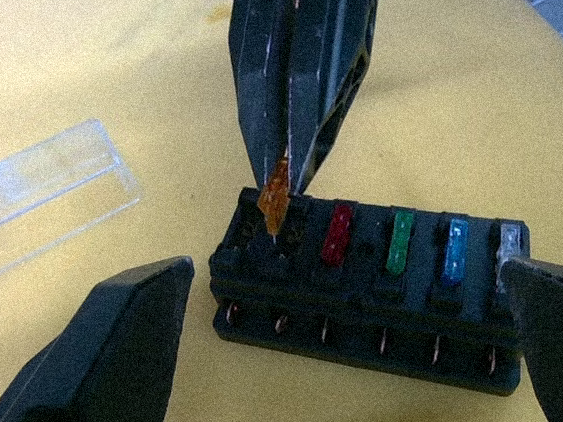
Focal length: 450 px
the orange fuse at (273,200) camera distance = 12 centimeters
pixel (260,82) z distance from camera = 11 centimeters
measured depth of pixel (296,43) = 11 centimeters
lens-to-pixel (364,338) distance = 14 centimeters
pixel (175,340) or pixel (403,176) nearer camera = pixel (175,340)
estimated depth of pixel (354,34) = 11 centimeters
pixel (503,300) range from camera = 12 centimeters
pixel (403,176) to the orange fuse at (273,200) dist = 9 centimeters
